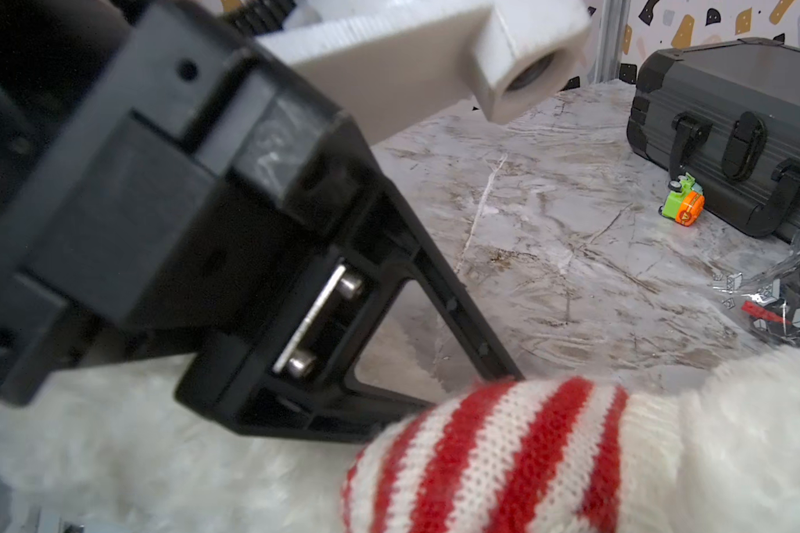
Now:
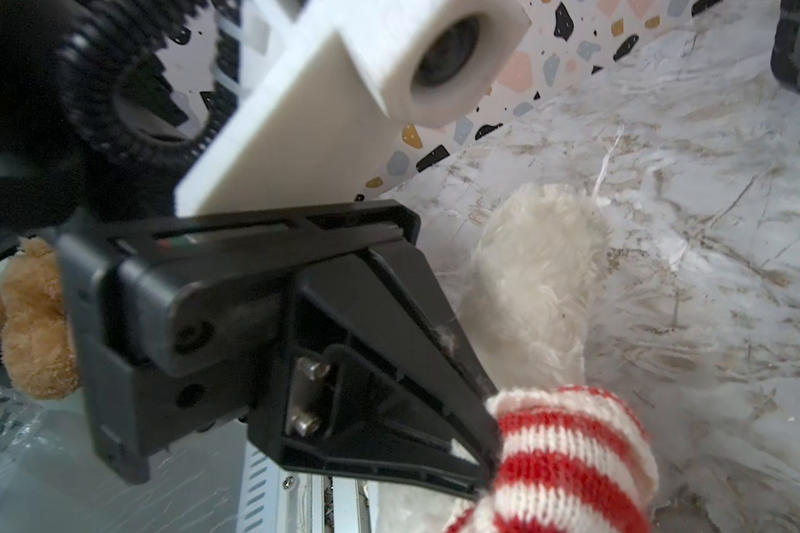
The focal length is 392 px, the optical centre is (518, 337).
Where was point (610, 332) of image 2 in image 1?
[505, 324]
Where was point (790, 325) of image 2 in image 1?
[665, 323]
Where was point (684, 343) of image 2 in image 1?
[578, 335]
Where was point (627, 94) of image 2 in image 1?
[508, 132]
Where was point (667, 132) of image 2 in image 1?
[547, 166]
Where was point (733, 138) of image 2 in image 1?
[601, 180]
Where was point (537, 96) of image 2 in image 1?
hidden
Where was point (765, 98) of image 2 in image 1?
[622, 158]
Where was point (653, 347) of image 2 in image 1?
[550, 338]
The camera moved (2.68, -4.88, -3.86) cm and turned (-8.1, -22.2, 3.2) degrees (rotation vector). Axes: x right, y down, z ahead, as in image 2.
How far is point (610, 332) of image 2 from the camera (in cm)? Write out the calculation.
Same point in image 1: (505, 324)
Lens distortion: small
With the camera's turn undone = (505, 324) rotated by (8.1, 22.2, -3.2) degrees = (662, 261)
Shift in y = 261 - 332 = -71 px
Pixels from centre = 261 - 337 = -76 px
Depth = (focal length * move down - pixels from centre * move ahead) / shift = (392 * (-4.88) - (-76) * (-3.86)) / (-71) = (-1912.96 - 293.36) / (-71) = -2206.32 / (-71) = 31.1 cm
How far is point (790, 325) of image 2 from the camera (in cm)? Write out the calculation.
Same point in image 1: (665, 323)
Lens distortion: small
With the camera's turn undone = (665, 323) rotated by (8.1, 22.2, -3.2) degrees = (883, 238)
Shift in x = 883 - 790 = 93 px
Pixels from centre = 883 - 518 = 365 px
Depth = (focal length * move right - pixels from centre * move ahead) / shift = (392 * 2.68 - 365 * (-3.86)) / 93 = (1050.56 - (-1408.9)) / 93 = 2459.46 / 93 = 26.4 cm
